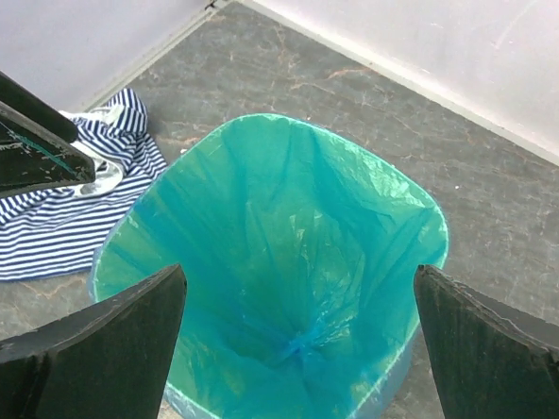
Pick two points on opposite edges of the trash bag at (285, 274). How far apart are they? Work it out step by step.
Real size ≈ 22.0 cm
Endpoints: (174, 409), (381, 159)
Apparent size = √((381 − 174)² + (409 − 159)²) = 325 px
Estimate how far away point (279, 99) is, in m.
0.681
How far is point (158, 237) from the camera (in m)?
0.319
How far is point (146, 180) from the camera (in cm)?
61.0
